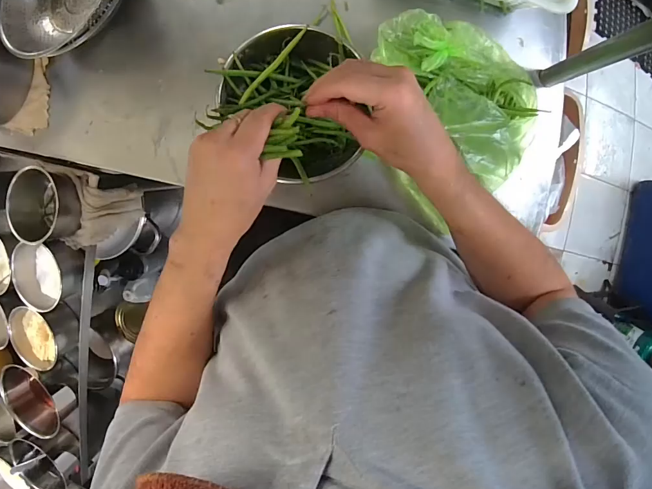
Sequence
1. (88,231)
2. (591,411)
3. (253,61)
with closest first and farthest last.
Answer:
(591,411)
(253,61)
(88,231)

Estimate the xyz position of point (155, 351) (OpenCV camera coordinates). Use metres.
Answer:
(-0.156, 0.103, 0.335)

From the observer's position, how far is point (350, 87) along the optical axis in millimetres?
277

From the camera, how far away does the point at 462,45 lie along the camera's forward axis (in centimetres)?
39.8

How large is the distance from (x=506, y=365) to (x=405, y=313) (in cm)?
9.0

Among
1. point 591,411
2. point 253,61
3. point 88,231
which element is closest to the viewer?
point 591,411

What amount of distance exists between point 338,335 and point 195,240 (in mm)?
143

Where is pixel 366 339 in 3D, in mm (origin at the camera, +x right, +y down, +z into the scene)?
(27, 61, 248)

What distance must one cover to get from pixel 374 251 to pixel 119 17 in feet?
1.534

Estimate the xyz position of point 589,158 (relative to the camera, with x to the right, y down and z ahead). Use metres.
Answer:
(1.061, -0.306, 1.280)

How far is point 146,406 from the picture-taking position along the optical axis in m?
0.323

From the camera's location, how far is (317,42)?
42.1 cm

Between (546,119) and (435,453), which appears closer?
(435,453)

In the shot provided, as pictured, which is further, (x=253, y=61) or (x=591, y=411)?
(x=253, y=61)

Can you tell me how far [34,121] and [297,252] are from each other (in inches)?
18.27

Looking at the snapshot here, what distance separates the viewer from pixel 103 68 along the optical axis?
44.9cm

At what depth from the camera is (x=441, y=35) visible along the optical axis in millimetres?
404

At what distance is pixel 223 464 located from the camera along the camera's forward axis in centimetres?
19.8

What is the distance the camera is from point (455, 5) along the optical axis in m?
0.428

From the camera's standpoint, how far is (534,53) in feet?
1.404

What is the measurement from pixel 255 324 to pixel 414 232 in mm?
202

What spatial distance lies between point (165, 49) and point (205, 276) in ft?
1.080
